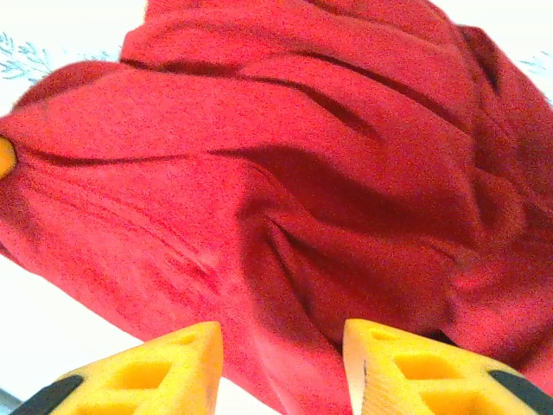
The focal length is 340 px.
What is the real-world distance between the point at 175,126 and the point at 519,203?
190 mm

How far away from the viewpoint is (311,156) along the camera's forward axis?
17.3cm

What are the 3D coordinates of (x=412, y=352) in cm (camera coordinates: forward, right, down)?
(7.1, 2.8, 3.1)

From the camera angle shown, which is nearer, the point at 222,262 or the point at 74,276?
the point at 222,262

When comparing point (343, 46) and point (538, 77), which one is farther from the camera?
point (538, 77)

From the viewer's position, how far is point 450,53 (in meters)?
0.18

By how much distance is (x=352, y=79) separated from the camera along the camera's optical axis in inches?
7.01

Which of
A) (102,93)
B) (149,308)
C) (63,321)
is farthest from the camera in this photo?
(63,321)

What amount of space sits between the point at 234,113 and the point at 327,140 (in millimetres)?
49

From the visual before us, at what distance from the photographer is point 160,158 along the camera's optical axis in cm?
17.7

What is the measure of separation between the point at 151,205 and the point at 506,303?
0.655 feet

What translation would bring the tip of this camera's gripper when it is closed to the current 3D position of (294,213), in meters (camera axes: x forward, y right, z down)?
(0.084, 0.007, -0.033)

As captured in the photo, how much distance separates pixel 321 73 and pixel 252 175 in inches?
2.60

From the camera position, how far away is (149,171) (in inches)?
6.97

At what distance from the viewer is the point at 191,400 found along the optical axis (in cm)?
6.5

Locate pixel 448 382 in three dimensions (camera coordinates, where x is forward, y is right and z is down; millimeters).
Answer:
(61, 31, 32)

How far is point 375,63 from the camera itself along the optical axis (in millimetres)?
182

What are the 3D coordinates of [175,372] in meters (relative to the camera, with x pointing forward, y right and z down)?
(0.066, -0.020, 0.033)

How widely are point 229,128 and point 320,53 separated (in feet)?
0.23

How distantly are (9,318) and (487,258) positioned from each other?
346 millimetres

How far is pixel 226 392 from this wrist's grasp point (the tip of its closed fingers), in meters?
0.17

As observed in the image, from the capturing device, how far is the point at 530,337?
178 millimetres

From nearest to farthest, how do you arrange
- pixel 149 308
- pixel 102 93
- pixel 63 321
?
pixel 102 93 < pixel 149 308 < pixel 63 321

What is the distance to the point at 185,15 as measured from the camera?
7.59 inches

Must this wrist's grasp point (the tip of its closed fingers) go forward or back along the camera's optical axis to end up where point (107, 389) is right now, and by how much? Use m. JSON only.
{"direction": "back", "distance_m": 0.033}

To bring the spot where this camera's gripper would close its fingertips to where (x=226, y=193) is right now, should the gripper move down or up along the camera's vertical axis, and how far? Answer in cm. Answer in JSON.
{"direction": "up", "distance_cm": 4.3}
